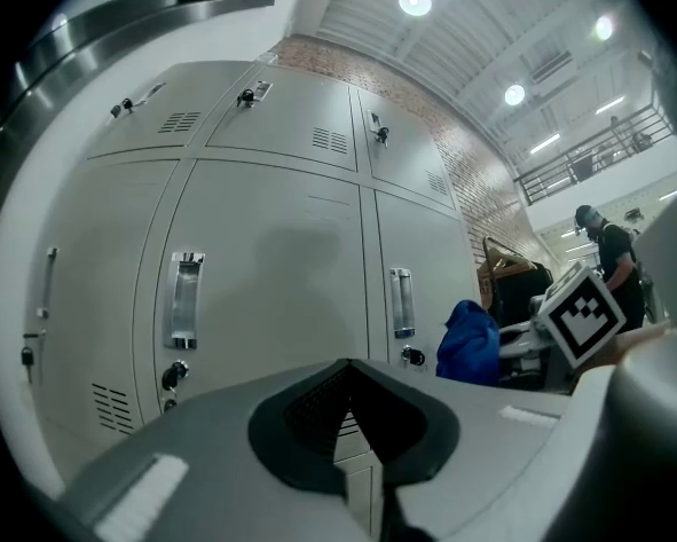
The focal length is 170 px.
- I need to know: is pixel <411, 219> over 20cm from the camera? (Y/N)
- Y
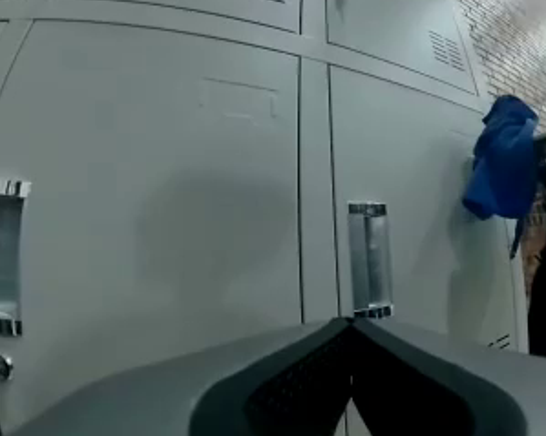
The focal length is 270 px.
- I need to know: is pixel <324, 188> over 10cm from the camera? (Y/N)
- Y
